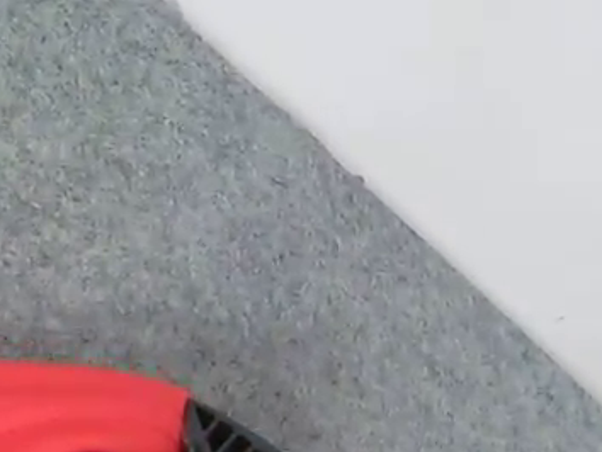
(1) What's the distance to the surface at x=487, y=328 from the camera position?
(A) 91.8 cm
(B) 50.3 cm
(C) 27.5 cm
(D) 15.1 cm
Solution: (B) 50.3 cm
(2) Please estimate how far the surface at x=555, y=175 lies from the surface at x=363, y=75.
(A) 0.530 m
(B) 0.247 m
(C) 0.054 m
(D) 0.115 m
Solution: (D) 0.115 m
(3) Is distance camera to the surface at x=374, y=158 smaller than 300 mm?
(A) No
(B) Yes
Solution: (A) No
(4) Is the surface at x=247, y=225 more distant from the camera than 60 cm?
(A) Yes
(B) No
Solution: (B) No
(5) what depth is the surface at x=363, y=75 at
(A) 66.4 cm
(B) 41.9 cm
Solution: (B) 41.9 cm
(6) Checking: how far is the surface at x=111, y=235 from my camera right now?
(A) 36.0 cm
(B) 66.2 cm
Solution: (A) 36.0 cm
